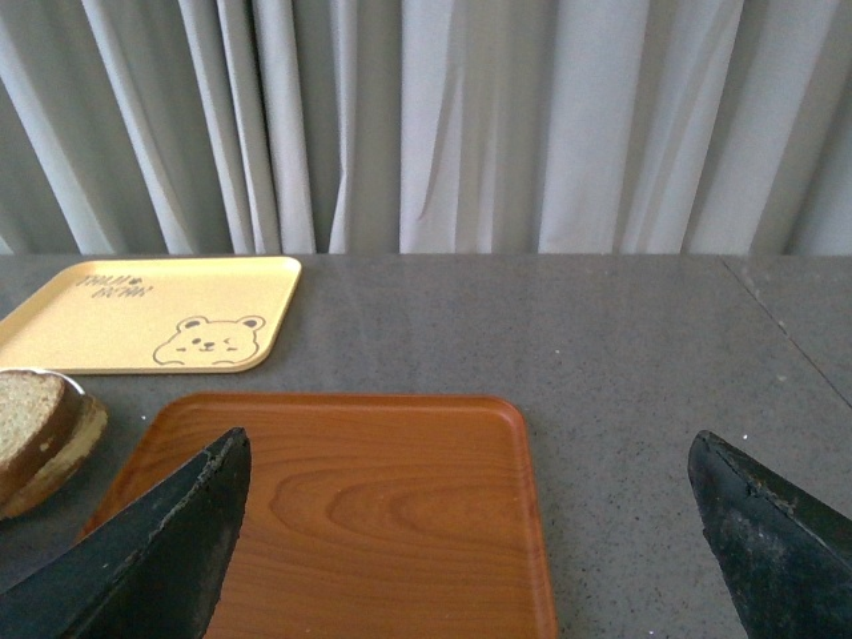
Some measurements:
Q: how far do the fingers have to go forward to get to the bread near x=55, y=473
Round it. Spell it out.
A: seventeen centimetres
Q: Please state the horizontal and vertical adjustment that aligns the gripper's axis with the bread near x=55, y=473. Round it. Spell it out.
A: left twenty-five centimetres and down nineteen centimetres
Q: To have my jaws aim straight at the wooden tray near x=392, y=525, which way in my camera view: up or down?
A: down
Q: Compared with the jaws, is the wooden tray near x=392, y=525 on the left or the right?
A: left
